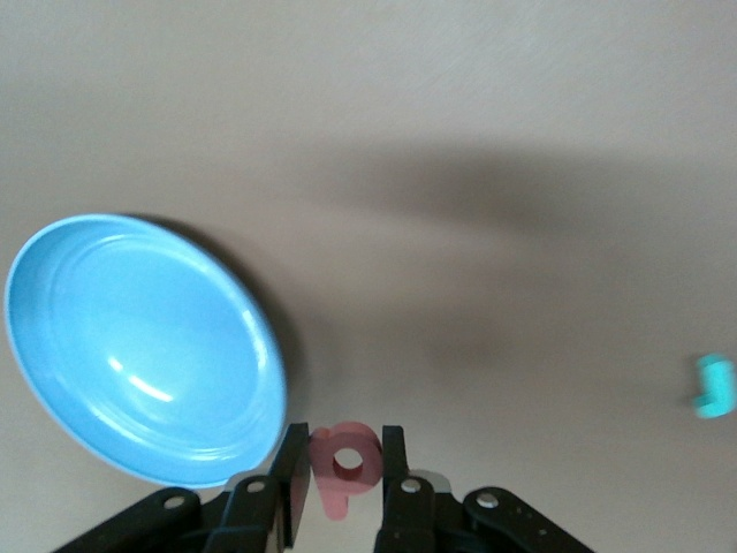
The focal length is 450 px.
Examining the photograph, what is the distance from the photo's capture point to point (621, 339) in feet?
0.761

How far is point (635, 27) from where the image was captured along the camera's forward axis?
0.602 feet

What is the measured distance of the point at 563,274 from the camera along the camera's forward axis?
22.6 cm

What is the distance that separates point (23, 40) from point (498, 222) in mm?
276

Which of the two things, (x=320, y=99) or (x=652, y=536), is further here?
(x=652, y=536)

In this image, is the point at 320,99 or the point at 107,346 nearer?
the point at 320,99

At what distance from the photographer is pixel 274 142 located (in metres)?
0.235

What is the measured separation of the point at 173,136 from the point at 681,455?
33.5 cm

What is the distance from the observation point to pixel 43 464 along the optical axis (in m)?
0.382

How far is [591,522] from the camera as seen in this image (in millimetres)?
277

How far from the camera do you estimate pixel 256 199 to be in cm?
24.9

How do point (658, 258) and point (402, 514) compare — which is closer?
point (402, 514)

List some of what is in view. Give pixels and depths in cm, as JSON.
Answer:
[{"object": "blue plate", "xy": [137, 345], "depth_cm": 30.1}]

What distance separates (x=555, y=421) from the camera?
0.258 meters

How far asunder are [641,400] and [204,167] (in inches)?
10.75

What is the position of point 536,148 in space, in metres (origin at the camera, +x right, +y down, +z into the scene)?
(0.077, -0.062, 0.208)

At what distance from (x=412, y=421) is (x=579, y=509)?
118mm

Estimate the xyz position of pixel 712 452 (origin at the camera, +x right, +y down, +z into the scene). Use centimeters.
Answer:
(18.7, 9.4, 24.3)
